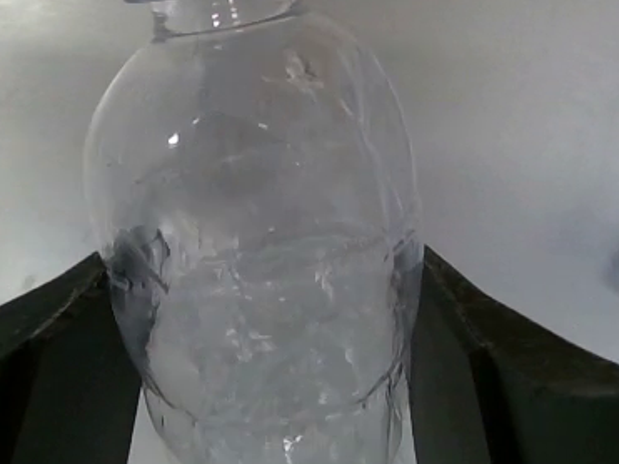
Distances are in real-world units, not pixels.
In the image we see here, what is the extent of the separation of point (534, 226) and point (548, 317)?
0.126 ft

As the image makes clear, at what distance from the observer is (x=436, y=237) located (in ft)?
0.704

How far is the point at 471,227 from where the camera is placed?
217 millimetres

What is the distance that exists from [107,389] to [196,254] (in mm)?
33

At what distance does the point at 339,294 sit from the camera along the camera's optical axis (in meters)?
0.140

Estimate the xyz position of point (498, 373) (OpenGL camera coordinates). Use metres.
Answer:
(0.021, -0.016, -0.076)

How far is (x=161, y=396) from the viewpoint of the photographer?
13.8 centimetres

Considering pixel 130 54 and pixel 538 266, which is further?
pixel 538 266

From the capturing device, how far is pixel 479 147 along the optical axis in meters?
0.206

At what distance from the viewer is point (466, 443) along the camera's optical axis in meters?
0.089

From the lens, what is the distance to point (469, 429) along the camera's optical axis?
0.285ft

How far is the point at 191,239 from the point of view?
0.135 metres

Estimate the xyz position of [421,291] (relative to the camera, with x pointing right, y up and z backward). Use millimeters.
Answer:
(20, -10, -119)

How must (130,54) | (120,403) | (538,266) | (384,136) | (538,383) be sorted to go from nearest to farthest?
(538,383) → (120,403) → (130,54) → (384,136) → (538,266)

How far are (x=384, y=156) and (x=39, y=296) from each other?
0.372 ft

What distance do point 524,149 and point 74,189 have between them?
0.138 m

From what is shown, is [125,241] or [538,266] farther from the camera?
[538,266]

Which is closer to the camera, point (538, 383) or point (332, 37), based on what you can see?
point (538, 383)

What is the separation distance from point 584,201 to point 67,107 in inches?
6.66

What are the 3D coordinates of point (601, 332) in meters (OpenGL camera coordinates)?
(0.110, -0.038, -0.251)

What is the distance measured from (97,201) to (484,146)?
0.387ft

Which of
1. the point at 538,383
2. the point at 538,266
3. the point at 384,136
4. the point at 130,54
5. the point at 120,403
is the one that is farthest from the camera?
the point at 538,266

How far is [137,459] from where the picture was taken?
0.216 meters
